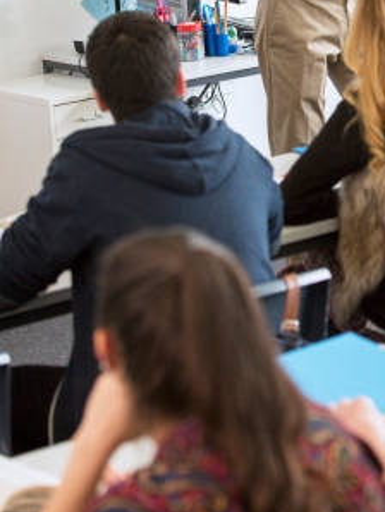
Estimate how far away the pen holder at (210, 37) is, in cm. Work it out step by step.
Edge pixels: (209, 23), (210, 56)
Real span: about 11.5 cm
Span in pixels = sqrt((210 - 209)^2 + (56 - 23)^2) = 33 px
Focal length: about 1380 px
Depth = focal length * real span / span in pixels = 1380 * 11.5 / 33 = 480.9 cm
